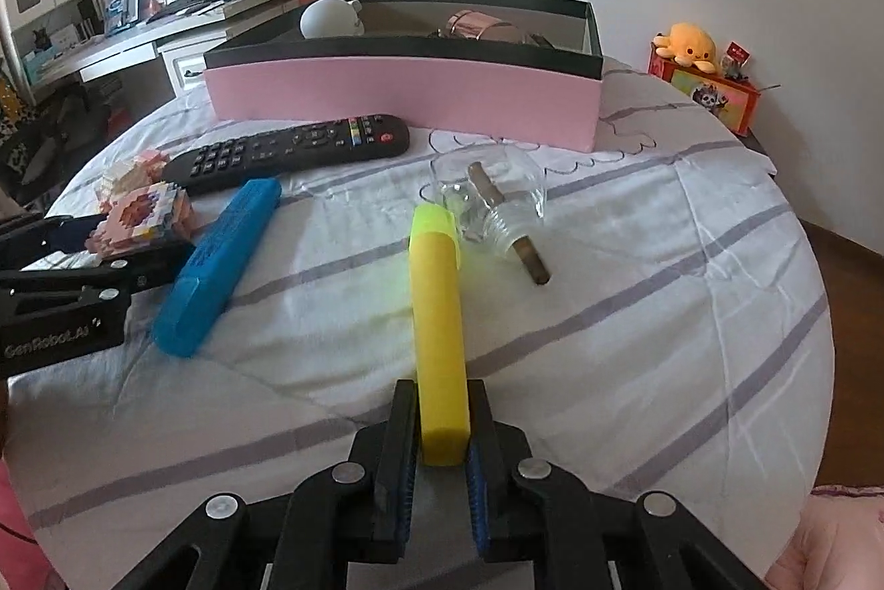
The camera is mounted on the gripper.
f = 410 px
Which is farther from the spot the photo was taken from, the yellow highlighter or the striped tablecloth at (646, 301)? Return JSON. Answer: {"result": "striped tablecloth"}
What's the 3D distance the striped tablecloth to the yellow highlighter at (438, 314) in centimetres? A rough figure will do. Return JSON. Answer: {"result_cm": 9}
